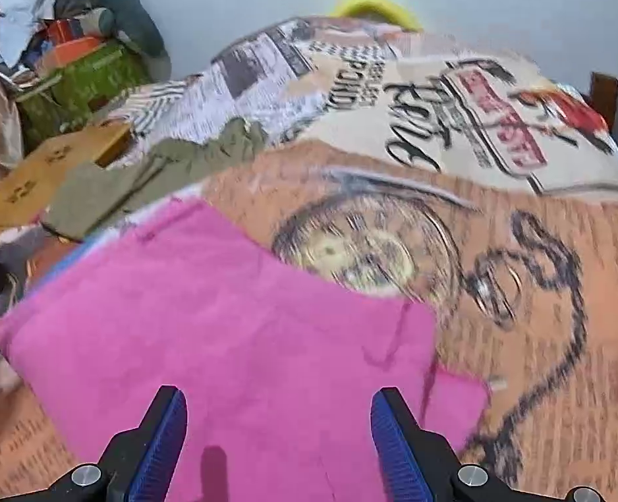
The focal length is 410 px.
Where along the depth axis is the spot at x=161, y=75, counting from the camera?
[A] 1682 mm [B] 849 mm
A
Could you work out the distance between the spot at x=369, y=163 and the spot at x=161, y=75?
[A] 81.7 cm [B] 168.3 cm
B
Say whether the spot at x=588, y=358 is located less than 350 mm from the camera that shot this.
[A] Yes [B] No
A
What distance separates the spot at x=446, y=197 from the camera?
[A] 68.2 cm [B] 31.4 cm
B
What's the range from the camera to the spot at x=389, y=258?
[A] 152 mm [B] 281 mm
B
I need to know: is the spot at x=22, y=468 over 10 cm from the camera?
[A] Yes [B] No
A
